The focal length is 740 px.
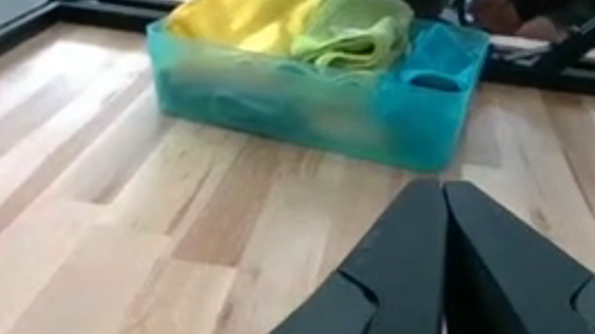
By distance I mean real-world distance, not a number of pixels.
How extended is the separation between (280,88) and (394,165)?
0.341 feet

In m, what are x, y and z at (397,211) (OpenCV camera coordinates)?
(0.013, 0.005, 0.092)

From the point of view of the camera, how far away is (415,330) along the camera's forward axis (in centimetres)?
6.3

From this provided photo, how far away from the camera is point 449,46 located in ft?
2.00

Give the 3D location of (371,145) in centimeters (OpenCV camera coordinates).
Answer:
(5.7, -1.7, 55.5)

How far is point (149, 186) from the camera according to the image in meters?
0.50

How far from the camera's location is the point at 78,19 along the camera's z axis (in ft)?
2.58

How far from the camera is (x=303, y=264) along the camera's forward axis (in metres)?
0.43

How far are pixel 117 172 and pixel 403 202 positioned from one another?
0.44 meters

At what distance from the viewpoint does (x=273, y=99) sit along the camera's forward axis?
1.861ft

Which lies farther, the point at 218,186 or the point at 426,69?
the point at 426,69

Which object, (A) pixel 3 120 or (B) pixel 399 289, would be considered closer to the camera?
(B) pixel 399 289

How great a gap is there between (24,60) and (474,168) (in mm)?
409

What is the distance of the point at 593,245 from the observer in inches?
18.53

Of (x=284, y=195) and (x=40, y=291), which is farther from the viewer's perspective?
(x=284, y=195)

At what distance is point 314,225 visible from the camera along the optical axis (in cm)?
47.2

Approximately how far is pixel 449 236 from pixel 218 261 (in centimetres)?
35.2

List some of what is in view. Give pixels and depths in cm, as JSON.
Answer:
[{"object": "tray", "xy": [312, 101], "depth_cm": 55.7}]
